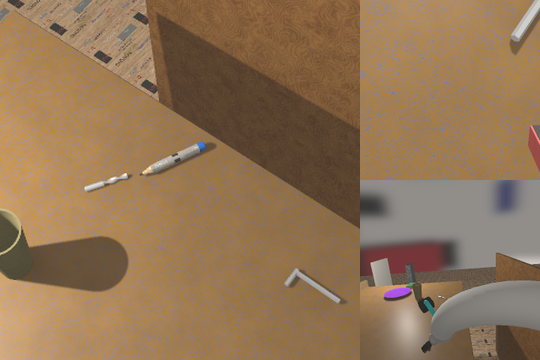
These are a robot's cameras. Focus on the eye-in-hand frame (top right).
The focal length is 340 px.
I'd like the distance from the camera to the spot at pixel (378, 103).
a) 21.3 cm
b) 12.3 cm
a
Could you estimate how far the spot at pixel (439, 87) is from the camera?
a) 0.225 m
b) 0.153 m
a
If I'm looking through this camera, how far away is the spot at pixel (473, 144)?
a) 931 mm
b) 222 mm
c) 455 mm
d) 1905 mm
b
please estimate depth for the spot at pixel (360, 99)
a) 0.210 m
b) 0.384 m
a
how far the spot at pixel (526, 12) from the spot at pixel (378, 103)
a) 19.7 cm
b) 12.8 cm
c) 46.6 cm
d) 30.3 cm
b
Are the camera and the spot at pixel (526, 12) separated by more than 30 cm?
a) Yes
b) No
b
